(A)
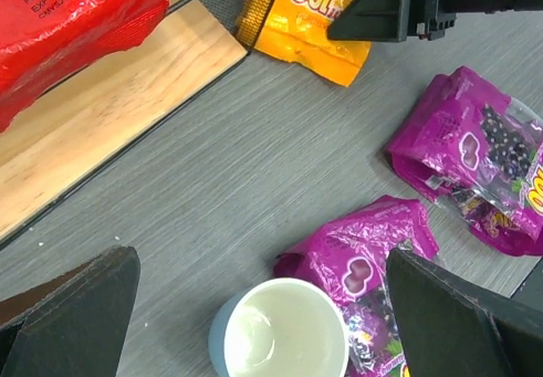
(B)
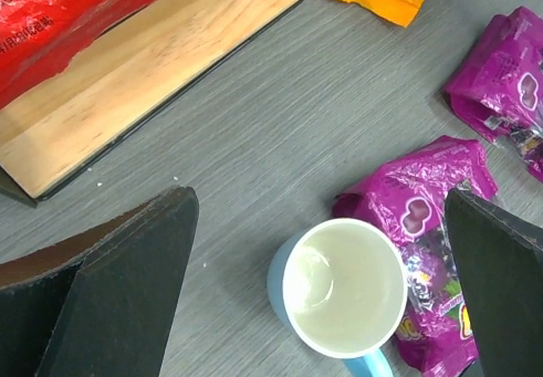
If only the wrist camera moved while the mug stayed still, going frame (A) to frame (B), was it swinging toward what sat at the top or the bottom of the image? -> the bottom
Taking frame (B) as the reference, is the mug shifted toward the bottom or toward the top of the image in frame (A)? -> toward the bottom
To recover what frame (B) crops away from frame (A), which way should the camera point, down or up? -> up
